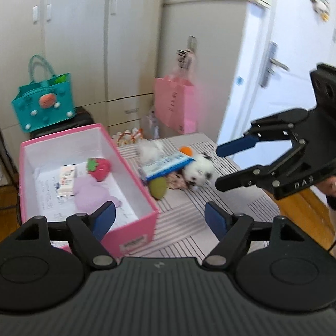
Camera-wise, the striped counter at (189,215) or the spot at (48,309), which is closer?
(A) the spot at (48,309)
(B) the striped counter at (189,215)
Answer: (A)
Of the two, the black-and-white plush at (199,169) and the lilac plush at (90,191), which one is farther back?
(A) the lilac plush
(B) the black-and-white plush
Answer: (B)
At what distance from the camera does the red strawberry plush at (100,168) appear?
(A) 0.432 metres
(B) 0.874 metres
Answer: (A)
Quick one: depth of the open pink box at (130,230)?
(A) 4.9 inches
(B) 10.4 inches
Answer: (B)
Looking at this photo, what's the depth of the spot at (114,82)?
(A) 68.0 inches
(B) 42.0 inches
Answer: (B)
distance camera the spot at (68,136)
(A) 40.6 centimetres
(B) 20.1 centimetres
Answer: (A)
